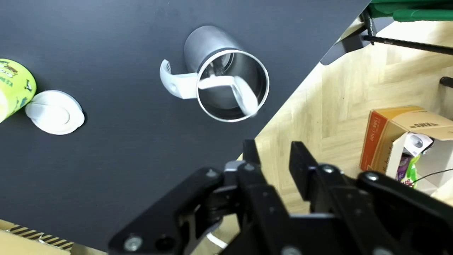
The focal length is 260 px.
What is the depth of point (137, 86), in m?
0.500
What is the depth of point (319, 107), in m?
1.461
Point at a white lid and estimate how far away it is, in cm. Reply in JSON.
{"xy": [54, 112], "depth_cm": 47.9}
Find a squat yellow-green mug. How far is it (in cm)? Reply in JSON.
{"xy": [18, 83], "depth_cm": 41.6}
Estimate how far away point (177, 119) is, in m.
0.545
